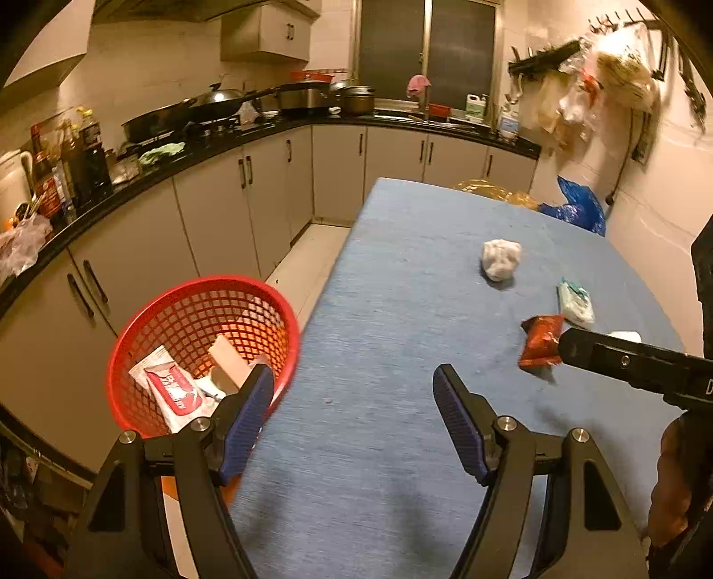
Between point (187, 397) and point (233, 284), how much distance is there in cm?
13.4

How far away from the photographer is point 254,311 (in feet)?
0.951

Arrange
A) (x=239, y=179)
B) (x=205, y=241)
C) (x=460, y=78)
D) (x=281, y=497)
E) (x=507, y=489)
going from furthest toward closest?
(x=460, y=78) > (x=239, y=179) > (x=205, y=241) > (x=281, y=497) > (x=507, y=489)

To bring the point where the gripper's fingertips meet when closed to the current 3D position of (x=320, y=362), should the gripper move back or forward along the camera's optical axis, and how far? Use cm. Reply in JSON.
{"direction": "forward", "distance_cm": 8.5}

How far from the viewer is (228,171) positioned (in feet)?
2.880

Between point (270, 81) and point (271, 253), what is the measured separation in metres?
1.497

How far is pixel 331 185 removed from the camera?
1.698 m

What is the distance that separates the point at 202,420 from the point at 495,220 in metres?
0.551

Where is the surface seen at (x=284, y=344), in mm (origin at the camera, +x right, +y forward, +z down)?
(-66, 252, 46)

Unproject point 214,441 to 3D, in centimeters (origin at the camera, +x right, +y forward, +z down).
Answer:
(-4.2, 6.7, 4.4)

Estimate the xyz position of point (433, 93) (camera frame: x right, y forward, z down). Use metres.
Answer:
(0.610, 1.603, -1.549)

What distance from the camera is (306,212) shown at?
174.9cm

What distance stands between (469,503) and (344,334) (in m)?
0.174

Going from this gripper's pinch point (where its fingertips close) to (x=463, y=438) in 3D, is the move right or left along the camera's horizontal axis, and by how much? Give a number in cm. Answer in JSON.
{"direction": "right", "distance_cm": 3.7}

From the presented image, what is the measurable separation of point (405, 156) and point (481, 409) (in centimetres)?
165.8

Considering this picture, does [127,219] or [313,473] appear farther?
[127,219]

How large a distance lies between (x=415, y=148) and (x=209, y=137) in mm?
1126

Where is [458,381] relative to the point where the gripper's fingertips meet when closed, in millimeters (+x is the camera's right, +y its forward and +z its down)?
(41, -34, -2)

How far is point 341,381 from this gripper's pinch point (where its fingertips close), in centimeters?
8.1

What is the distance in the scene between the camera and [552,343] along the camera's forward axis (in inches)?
7.90

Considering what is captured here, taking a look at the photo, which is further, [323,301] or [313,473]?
[323,301]

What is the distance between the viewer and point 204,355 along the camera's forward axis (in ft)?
1.026

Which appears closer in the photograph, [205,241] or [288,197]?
[205,241]

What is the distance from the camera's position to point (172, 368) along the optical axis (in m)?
0.230

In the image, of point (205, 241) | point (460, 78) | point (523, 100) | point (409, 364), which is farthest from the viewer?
point (460, 78)

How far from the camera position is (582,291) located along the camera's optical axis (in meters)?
0.287

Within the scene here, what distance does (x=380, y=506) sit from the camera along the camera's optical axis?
5.21 inches
